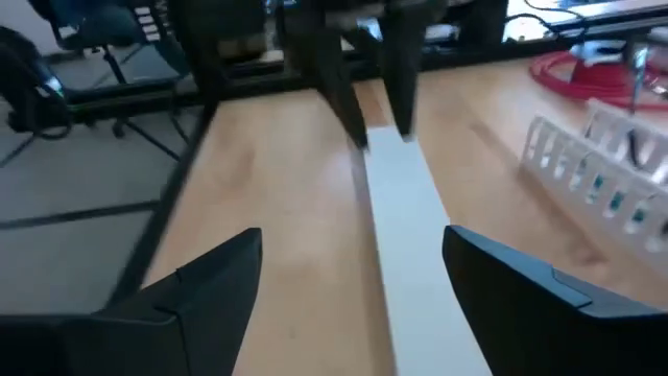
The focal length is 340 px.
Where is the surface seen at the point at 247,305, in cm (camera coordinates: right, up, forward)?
(-2.3, -3.1, 8.9)

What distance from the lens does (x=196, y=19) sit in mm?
208

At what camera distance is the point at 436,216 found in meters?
0.24

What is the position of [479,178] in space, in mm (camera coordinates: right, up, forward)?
(115, 8, 269)

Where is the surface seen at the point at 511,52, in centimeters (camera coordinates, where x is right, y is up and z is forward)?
(22.7, 17.4, 43.1)

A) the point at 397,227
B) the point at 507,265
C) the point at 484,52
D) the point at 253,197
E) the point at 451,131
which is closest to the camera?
the point at 507,265

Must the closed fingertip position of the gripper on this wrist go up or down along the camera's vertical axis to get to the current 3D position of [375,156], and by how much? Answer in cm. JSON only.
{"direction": "up", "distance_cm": 4.7}

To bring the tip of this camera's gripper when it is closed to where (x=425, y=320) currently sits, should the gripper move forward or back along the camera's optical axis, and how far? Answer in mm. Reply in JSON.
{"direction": "forward", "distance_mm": 74}

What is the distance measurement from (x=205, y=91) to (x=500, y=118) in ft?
1.08

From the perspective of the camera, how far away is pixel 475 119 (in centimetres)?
33.6

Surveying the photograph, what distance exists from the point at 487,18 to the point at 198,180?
1.279 ft

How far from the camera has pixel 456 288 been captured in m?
0.10

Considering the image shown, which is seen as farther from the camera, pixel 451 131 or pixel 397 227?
pixel 451 131

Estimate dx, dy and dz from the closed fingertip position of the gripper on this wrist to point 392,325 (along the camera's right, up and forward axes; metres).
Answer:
(0.021, -0.055, 0.074)

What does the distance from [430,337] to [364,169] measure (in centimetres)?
14.8

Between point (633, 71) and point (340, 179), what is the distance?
0.998 ft

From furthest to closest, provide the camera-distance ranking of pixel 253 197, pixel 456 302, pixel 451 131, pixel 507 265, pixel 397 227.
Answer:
1. pixel 451 131
2. pixel 253 197
3. pixel 397 227
4. pixel 456 302
5. pixel 507 265

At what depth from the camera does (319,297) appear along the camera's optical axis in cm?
20.1

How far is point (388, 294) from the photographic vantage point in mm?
197

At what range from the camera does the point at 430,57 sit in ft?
1.39

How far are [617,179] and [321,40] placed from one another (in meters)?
0.20

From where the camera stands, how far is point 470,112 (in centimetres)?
34.7

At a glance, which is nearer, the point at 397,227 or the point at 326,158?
the point at 397,227

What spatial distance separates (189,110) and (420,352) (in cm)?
35.9

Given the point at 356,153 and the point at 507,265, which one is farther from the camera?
the point at 356,153

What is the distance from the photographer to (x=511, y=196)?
0.25m

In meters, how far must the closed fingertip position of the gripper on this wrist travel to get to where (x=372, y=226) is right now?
0.13
